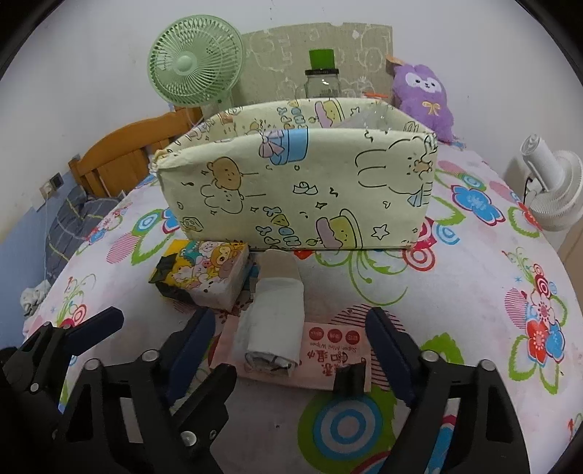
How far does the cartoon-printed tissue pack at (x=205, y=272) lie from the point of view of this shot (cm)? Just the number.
15.1
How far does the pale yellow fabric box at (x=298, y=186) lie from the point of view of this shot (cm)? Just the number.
13.5
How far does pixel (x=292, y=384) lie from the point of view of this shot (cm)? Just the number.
10.5
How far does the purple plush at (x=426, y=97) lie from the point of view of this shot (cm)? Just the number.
32.6
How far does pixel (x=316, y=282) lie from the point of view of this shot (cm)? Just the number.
16.0
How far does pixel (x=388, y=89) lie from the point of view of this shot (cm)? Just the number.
42.8
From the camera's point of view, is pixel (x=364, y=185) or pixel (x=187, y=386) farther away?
pixel (x=364, y=185)
